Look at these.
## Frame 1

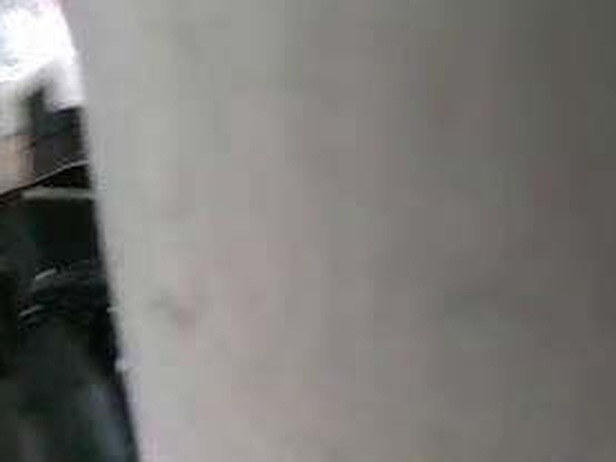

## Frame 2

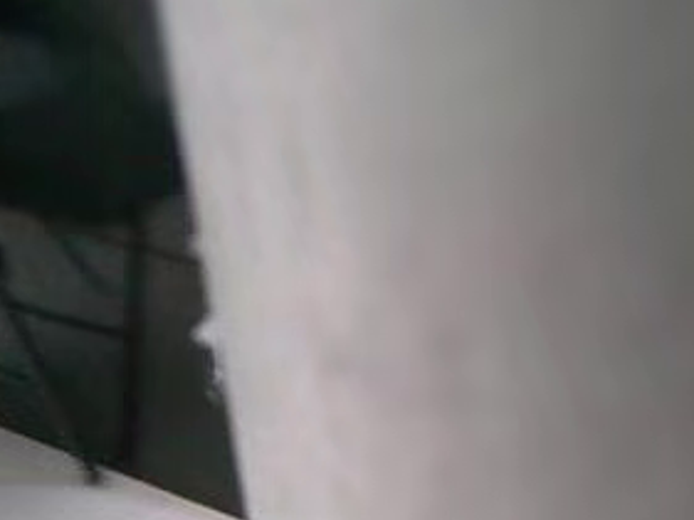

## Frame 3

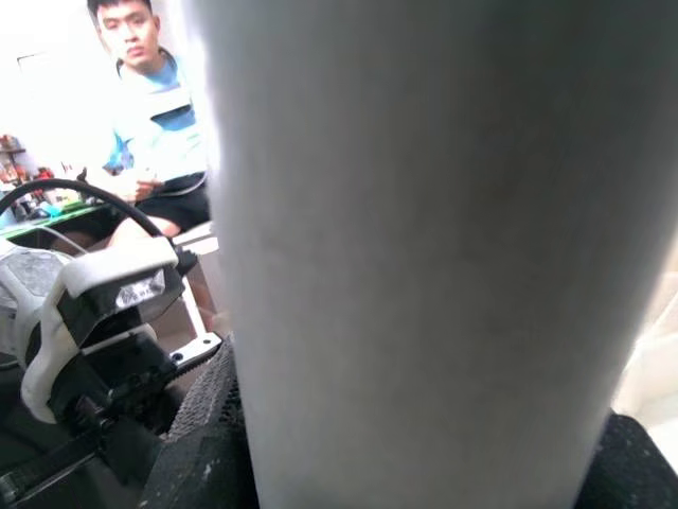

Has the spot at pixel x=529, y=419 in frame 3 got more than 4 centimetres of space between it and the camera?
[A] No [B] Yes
[B] Yes
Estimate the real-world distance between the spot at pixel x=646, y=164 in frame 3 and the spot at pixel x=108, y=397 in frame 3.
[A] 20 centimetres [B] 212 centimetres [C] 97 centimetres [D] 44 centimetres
[A] 20 centimetres
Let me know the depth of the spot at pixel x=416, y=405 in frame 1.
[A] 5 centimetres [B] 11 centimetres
[A] 5 centimetres
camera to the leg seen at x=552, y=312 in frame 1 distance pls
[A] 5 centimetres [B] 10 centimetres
[A] 5 centimetres
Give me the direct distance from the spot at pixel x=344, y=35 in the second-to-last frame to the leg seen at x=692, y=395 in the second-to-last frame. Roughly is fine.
2 centimetres
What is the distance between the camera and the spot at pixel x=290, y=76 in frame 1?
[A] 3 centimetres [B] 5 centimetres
[B] 5 centimetres
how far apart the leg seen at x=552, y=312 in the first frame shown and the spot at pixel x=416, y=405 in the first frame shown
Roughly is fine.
1 centimetre
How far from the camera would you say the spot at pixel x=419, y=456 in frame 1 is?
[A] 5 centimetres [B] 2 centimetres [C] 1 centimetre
[A] 5 centimetres
